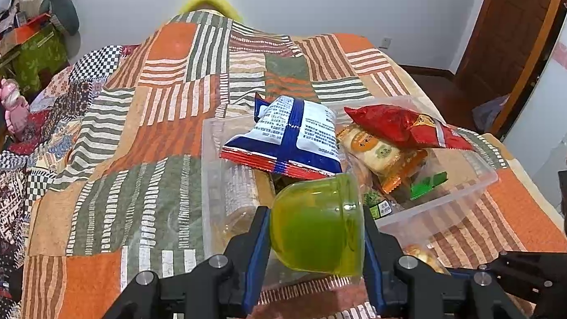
Q1. Does the red bag located at <406, 125> span less than 0.08 meters in width? Reply YES or NO.
A1. YES

Q2. Toward the red bag located at <406, 125>: must the blue-white bag located at <285, 142> shift left or right in the frame?
A2. right

Q3. To reach the red bag located at <406, 125>, which is stationary, would the green jelly cup move closer to the camera or farther from the camera?
A3. farther

Q4. To be at the green jelly cup, must the blue-white bag located at <285, 142> go farther from the camera or closer to it?
A4. closer

Q5. From the camera's view, to reach the red bag located at <406, 125>, which way must the green jelly cup travel horizontally?
A5. right

